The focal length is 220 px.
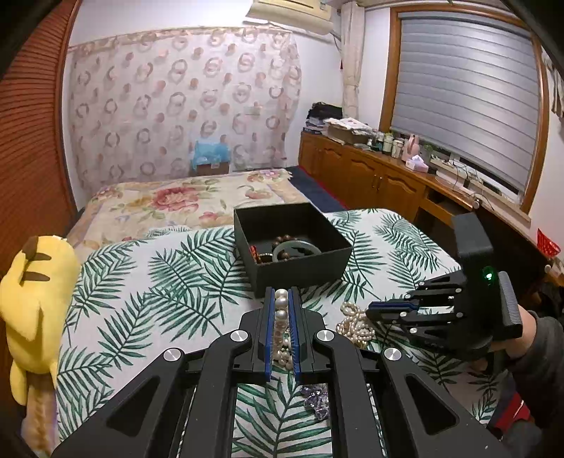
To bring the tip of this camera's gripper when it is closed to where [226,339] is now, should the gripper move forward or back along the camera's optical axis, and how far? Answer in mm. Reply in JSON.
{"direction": "back", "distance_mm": 54}

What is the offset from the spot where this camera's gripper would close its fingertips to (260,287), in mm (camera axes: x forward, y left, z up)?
(113, 25, -20)

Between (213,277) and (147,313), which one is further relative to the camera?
(213,277)

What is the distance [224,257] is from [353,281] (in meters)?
0.189

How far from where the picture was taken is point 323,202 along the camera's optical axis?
3.874 feet

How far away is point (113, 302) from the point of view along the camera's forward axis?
0.688ft

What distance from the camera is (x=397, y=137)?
62.69 inches

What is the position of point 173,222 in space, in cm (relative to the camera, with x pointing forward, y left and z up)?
(87.4, 47.8, 7.8)

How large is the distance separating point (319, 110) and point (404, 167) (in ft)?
3.818

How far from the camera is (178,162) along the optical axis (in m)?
1.807

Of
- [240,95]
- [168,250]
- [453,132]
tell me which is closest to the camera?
[168,250]

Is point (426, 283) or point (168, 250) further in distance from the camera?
point (168, 250)

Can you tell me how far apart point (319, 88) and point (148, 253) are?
2.430 m

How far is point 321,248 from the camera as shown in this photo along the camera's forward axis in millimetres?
336

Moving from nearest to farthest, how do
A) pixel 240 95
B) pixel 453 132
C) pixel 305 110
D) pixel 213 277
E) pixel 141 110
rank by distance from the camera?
pixel 213 277 → pixel 453 132 → pixel 141 110 → pixel 240 95 → pixel 305 110

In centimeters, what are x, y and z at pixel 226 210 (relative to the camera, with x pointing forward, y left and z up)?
(101.5, 26.6, 14.1)

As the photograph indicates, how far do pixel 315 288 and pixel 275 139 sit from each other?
2.114m

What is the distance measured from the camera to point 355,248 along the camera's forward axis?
14.27 inches

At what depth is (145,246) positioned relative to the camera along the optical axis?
0.305m

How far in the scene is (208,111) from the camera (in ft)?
5.519

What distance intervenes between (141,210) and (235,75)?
5.105 feet

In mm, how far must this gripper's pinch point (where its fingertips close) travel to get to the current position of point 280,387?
110

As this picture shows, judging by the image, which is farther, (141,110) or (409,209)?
(141,110)

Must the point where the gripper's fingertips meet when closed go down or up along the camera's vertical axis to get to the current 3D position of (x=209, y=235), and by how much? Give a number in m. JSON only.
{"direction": "up", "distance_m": 0.041}

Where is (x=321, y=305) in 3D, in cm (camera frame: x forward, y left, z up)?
(25.6, -4.9, -8.1)

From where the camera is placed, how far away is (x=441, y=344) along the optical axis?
0.449ft

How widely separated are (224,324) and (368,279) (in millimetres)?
210
